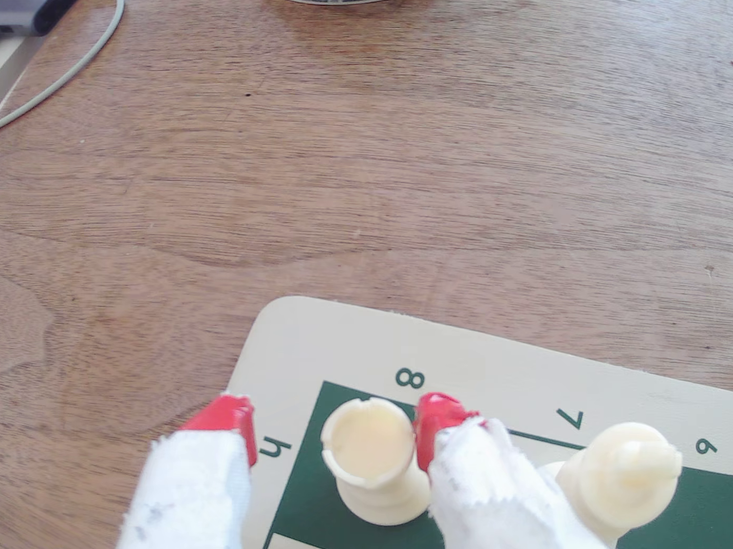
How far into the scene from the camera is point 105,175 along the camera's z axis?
0.613 feet

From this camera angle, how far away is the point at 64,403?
151 mm

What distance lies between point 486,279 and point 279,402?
58mm

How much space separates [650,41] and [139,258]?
184 millimetres

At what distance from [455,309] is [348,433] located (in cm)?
5.3

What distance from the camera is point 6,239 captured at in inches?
7.07

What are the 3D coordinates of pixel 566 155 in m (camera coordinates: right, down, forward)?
(0.057, -0.034, 0.175)

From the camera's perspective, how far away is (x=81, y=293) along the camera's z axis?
16.7cm

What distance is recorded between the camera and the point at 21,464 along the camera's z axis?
0.471ft

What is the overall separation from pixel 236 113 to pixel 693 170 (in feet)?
0.46

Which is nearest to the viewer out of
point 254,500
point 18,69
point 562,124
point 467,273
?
point 254,500

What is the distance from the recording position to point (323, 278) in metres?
0.16

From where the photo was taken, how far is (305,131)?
7.34 inches

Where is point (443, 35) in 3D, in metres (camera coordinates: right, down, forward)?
(0.026, -0.080, 0.203)

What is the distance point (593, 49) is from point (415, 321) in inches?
4.63

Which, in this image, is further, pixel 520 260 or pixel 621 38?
pixel 621 38

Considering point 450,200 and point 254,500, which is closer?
point 254,500

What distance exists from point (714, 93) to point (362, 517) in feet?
0.57

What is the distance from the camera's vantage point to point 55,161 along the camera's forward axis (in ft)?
0.63

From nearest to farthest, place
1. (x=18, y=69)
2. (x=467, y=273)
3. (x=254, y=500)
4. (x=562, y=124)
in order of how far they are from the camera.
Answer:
(x=254, y=500) < (x=467, y=273) < (x=562, y=124) < (x=18, y=69)

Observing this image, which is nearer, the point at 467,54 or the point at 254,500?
the point at 254,500

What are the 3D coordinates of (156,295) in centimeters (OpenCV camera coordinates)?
(-5.5, 0.5, 16.5)

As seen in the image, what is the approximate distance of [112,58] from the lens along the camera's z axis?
21.6 centimetres
